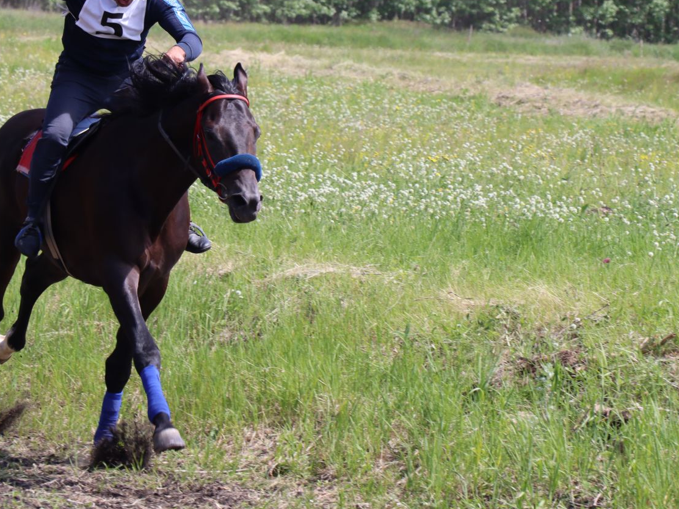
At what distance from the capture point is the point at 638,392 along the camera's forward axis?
13511 mm

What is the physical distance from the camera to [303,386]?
14.2m

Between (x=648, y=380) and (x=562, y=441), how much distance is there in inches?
62.1

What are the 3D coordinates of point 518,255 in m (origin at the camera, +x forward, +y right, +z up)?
(19.09, 1.53, -0.01)

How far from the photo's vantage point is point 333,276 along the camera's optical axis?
17.9m

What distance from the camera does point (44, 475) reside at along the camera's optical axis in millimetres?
12723

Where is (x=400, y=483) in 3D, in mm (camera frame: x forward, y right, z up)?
(12333, 337, -1260)

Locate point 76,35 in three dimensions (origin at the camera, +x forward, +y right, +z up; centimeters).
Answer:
(1417, -166, 139)

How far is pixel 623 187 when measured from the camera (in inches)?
996

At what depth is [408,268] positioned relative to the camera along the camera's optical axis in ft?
61.0

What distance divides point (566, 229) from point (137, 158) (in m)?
8.13

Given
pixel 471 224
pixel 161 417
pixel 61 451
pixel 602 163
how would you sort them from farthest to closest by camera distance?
pixel 602 163 → pixel 471 224 → pixel 61 451 → pixel 161 417

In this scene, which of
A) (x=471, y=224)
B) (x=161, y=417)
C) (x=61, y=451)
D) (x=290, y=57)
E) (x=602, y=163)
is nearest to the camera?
(x=161, y=417)

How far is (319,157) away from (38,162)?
1558 centimetres

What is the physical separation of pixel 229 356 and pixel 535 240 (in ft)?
17.3

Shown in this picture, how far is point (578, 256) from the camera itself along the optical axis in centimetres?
1887

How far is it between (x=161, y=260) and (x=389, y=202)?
9.53 meters

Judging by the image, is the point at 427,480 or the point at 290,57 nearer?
the point at 427,480

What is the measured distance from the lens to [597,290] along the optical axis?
54.2 feet

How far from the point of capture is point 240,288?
17.9 m

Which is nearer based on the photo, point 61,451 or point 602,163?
point 61,451

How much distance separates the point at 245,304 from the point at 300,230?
3543 millimetres

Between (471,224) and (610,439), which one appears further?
(471,224)
